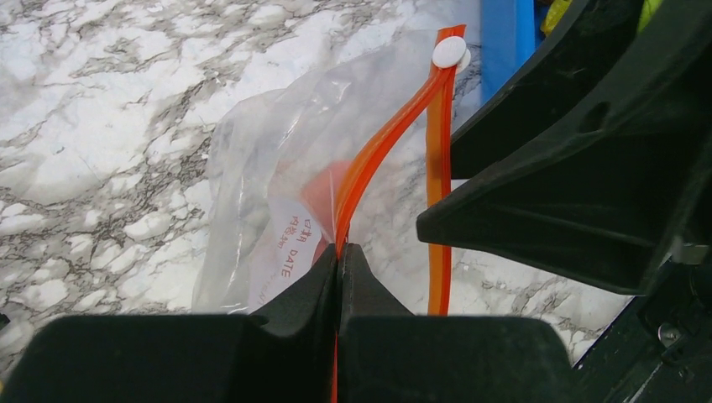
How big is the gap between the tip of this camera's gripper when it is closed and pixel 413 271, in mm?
236

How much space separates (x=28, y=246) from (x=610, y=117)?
0.41 meters

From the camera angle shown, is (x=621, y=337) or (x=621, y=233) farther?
(x=621, y=337)

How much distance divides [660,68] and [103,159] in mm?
401

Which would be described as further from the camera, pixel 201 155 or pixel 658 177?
pixel 201 155

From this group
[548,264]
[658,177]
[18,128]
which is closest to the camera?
[658,177]

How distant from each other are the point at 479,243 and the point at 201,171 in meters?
0.29

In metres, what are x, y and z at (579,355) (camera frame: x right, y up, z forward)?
(0.236, -0.160, 0.385)

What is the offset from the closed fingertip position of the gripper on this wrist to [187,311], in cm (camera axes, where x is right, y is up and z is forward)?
(-14.5, -7.5, 17.1)

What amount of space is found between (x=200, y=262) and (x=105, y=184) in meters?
0.11

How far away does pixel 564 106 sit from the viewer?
0.487 feet

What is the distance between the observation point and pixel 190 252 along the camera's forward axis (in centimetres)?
33.3

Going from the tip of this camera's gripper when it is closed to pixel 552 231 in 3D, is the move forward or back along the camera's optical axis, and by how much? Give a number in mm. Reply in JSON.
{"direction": "back", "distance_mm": 20}

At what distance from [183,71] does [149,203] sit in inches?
5.67

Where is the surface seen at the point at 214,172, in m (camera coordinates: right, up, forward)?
(-0.142, 0.033, 0.356)

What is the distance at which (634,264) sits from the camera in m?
0.12

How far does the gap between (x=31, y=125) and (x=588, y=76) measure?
43.8 cm

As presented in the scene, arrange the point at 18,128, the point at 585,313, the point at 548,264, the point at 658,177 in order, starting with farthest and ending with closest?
1. the point at 585,313
2. the point at 18,128
3. the point at 548,264
4. the point at 658,177

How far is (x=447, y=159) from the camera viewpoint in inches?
6.70

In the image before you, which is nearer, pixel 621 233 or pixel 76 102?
pixel 621 233

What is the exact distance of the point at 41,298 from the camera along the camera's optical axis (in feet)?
0.98

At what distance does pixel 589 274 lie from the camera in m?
0.12

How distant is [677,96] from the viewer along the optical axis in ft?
0.28

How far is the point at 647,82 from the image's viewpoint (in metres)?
0.08

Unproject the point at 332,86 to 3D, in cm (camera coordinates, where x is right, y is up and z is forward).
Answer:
(-3.0, 13.3, 40.7)

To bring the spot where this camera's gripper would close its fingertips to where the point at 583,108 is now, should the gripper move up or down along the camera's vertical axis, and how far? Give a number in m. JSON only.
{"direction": "up", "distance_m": 0.045}

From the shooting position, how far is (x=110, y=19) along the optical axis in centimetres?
37.5
